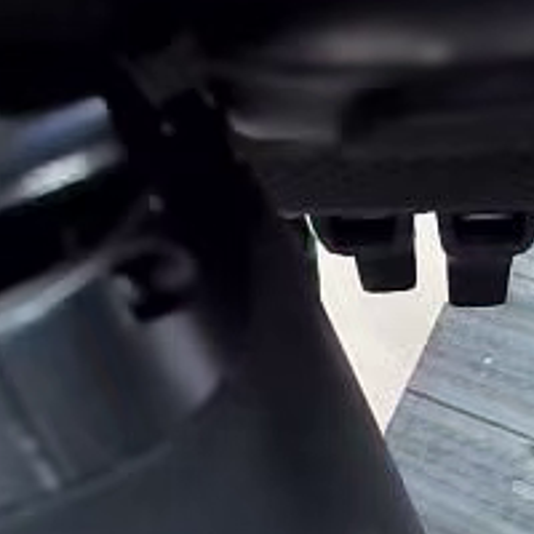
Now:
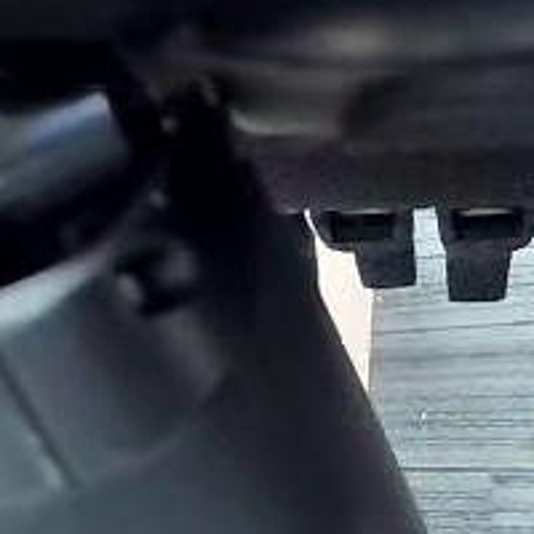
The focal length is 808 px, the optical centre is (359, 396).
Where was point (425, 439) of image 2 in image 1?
[475, 383]
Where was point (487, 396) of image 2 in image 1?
out of view
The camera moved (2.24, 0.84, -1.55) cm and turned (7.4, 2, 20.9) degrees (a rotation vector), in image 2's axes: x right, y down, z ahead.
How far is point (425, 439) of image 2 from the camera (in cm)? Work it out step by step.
Match in image 1: (475, 383)
Lens distortion: small
Without the rotation = (475, 383) rotated by (-7.4, -2, -20.9) degrees = (454, 450)
Shift in x = 454 - 425 = 29 px
Pixels from centre = 454 - 359 = 95 px
Depth = (focal length · move right - pixels from centre · move ahead) / shift = (808 · 2.24 - 95 · (-1.55)) / 29 = (1809.92 - (-147.25)) / 29 = 1957.17 / 29 = 67.5 cm
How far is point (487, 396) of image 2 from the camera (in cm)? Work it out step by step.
Match in image 1: out of view, so can't triangulate
Estimated depth ≈ 66.3 cm
